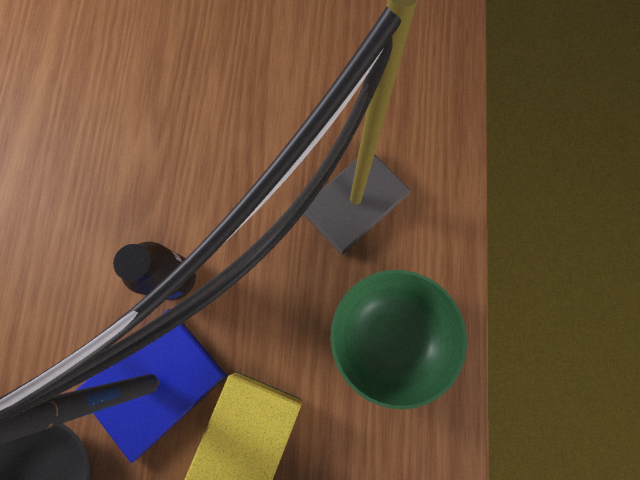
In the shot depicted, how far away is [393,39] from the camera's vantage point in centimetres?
20.0

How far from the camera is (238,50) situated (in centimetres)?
50.9

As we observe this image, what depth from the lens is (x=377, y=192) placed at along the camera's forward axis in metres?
0.456

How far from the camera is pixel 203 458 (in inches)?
15.29

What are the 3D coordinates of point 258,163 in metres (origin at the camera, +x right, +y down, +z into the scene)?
(-0.067, -0.083, 0.480)

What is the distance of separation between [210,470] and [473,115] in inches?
17.39

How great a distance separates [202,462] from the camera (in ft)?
1.272

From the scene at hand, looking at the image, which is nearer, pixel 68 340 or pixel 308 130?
pixel 308 130

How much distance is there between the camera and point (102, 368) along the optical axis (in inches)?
10.43

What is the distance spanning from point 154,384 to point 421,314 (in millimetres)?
260

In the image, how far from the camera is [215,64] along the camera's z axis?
0.505m

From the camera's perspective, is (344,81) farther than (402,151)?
No

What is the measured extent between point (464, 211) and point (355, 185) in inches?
5.44

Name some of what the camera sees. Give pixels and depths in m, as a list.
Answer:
- bottle (149,268): 0.357 m

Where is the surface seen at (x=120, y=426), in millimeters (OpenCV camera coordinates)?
(-185, 173, 411)

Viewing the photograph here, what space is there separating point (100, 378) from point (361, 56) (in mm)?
382

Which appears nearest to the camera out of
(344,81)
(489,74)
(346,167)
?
(344,81)

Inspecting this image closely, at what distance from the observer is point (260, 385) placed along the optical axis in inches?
16.10
